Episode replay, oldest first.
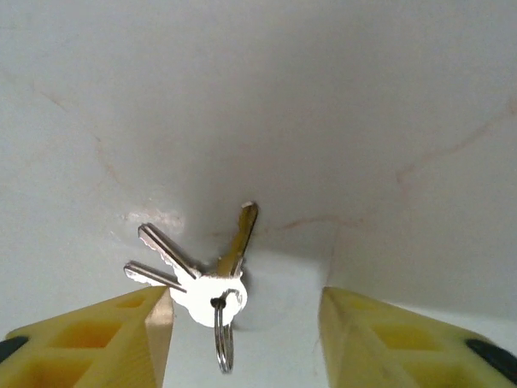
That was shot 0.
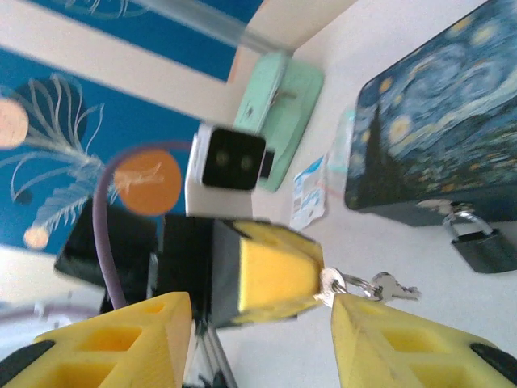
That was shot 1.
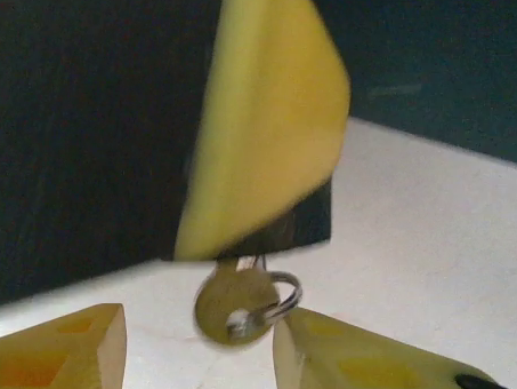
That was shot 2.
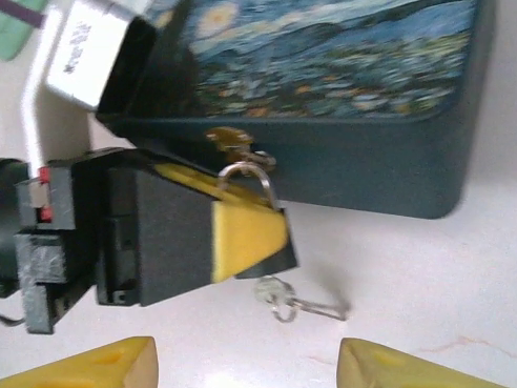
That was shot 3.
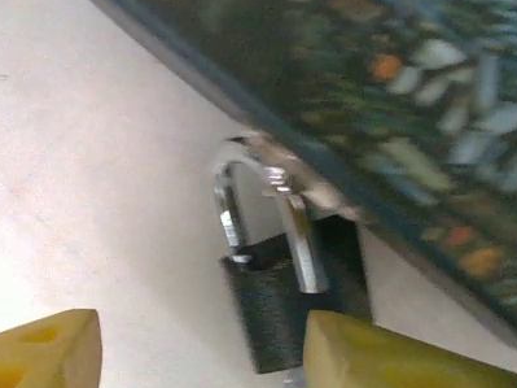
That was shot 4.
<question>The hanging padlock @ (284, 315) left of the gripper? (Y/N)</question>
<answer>N</answer>
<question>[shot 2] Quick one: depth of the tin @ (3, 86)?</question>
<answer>1.5 inches</answer>
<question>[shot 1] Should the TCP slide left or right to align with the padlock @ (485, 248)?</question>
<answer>Right</answer>
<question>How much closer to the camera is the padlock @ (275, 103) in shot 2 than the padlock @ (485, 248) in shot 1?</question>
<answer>6.1 inches</answer>
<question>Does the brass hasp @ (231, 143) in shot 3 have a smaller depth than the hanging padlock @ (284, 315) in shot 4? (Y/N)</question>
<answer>N</answer>
